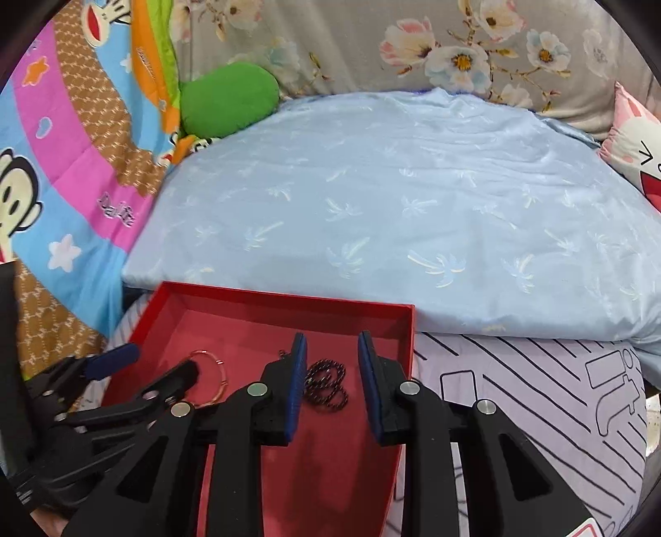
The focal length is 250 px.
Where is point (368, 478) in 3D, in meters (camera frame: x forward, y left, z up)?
(0.131, -0.024, -0.133)

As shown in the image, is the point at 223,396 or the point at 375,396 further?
the point at 223,396

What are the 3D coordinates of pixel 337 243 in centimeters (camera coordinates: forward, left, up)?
(24.0, -0.5, 3.3)

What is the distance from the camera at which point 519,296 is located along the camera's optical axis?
16.6cm

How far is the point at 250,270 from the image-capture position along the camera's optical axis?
23.4cm

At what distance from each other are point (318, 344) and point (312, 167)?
0.877 ft

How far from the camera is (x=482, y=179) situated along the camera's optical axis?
0.938 ft

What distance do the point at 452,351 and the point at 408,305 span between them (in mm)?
60

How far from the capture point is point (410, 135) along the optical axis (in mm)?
414

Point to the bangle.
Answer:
[210, 378]

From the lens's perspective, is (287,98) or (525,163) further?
(287,98)

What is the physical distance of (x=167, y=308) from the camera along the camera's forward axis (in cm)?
23.2

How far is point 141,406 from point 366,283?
6.98 inches

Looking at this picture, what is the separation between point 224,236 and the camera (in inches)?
10.85

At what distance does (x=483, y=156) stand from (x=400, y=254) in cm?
28.9

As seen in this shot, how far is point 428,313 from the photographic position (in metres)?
0.179

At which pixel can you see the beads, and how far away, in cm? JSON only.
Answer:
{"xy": [326, 384], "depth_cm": 18.0}

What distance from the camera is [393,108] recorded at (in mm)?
560

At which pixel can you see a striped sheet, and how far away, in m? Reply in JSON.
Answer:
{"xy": [537, 392], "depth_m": 0.139}

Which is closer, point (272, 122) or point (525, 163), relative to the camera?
point (525, 163)
